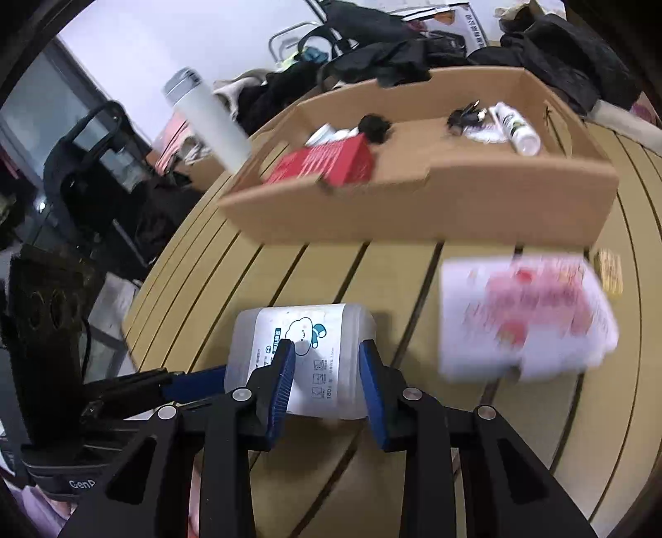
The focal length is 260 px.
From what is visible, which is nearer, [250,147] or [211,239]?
[211,239]

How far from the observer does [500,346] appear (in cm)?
9.3

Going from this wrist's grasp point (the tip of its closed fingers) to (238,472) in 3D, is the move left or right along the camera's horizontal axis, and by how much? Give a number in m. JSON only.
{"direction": "left", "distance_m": 0.023}

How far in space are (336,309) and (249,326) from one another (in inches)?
2.36

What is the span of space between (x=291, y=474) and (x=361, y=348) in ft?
0.336

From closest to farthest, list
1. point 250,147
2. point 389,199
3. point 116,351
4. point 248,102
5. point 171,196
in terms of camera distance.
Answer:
point 389,199, point 250,147, point 248,102, point 171,196, point 116,351

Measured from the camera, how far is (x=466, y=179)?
11.5cm

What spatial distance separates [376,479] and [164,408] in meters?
0.116

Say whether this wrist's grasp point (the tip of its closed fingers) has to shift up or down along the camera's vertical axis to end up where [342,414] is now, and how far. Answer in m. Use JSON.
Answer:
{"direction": "down", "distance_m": 0.026}

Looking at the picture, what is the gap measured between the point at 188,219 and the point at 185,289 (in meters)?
0.206

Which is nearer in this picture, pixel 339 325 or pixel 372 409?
pixel 372 409

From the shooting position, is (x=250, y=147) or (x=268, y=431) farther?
(x=250, y=147)

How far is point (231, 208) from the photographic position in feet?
0.699

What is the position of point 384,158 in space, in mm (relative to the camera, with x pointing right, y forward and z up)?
(63, 249, 133)

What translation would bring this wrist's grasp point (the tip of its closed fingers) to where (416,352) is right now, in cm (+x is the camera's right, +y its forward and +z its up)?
(5.2, 1.1, -0.6)

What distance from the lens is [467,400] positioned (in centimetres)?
11.2

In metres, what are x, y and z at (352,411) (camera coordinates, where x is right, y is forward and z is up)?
(0.012, 0.108, -0.061)

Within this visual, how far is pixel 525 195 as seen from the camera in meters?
0.104

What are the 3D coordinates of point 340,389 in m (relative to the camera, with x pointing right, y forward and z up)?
(0.006, 0.112, -0.051)

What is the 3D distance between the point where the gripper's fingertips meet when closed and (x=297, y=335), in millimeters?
19

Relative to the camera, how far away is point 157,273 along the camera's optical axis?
38.7 cm

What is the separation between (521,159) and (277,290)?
206 mm

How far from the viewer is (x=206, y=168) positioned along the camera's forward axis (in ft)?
2.209

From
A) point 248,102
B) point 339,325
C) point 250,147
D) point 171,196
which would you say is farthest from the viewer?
point 171,196

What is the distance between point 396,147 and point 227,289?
243 millimetres

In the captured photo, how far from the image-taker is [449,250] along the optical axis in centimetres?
16.4

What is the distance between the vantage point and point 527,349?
85mm
